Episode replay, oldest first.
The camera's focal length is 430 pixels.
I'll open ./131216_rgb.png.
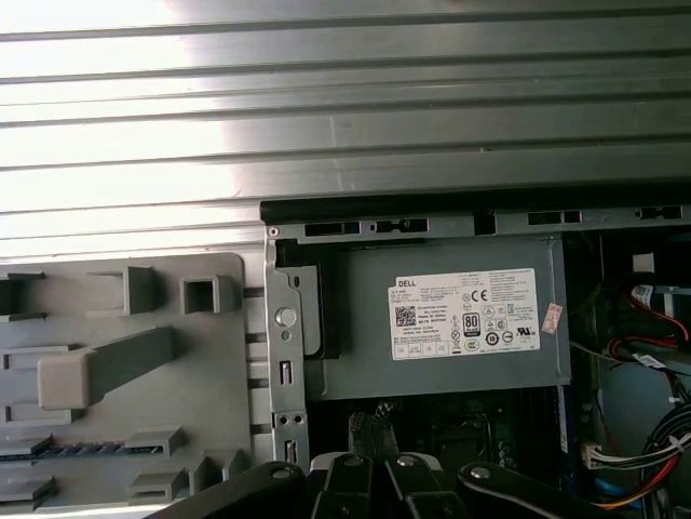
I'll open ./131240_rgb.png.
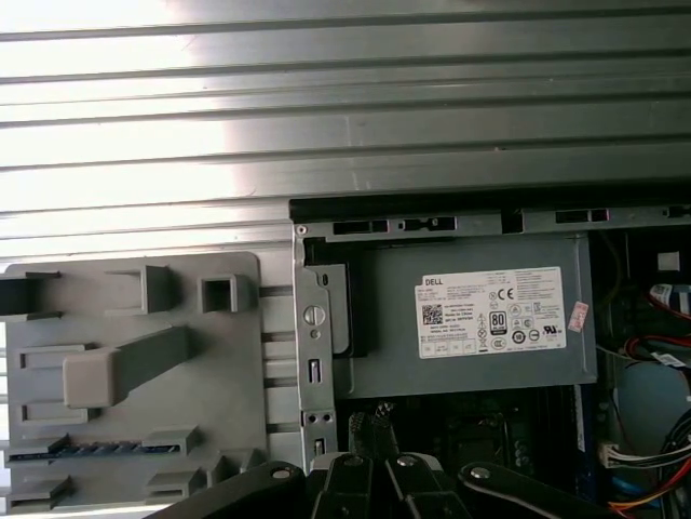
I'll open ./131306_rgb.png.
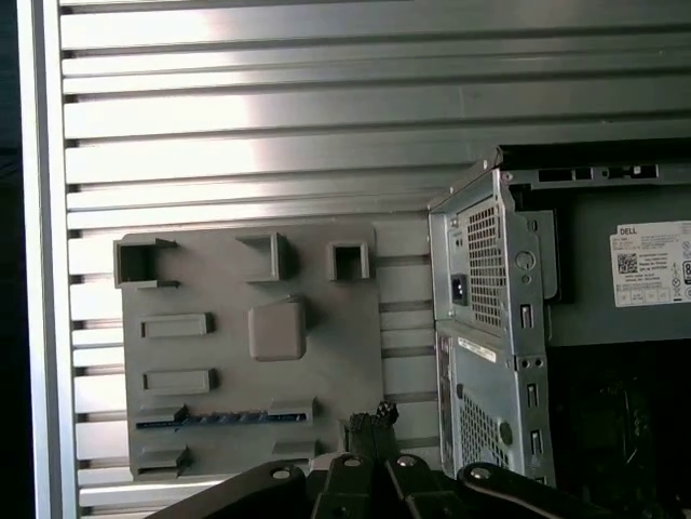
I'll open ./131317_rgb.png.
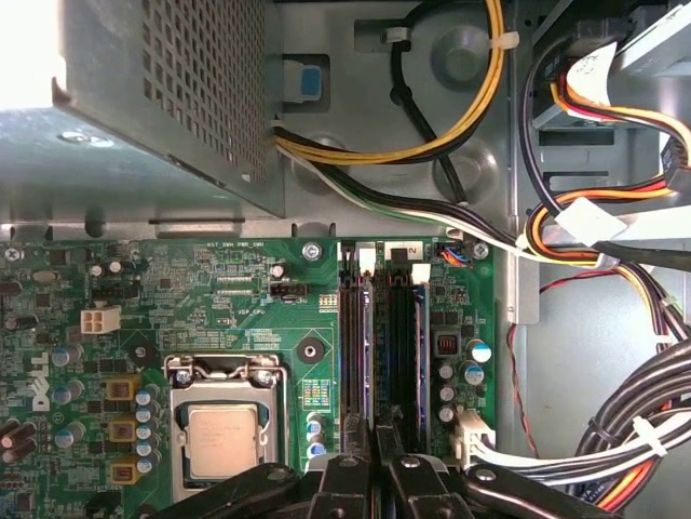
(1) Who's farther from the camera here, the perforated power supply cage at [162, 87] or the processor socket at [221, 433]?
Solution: the processor socket
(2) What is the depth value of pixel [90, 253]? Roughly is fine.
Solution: 19 cm
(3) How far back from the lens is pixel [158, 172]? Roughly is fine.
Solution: 8 cm
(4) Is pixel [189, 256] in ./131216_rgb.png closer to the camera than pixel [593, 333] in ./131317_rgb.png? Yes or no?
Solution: no
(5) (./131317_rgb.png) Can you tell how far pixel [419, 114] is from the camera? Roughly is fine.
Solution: 19 cm
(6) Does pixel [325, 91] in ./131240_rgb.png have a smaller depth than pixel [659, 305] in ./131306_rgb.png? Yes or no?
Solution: no
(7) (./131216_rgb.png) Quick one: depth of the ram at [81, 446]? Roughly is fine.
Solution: 36 cm
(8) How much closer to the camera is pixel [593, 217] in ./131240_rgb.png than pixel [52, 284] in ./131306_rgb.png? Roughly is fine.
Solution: 16 cm
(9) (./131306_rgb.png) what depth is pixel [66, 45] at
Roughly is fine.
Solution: 38 cm
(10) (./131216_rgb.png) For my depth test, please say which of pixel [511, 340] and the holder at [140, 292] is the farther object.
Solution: the holder at [140, 292]
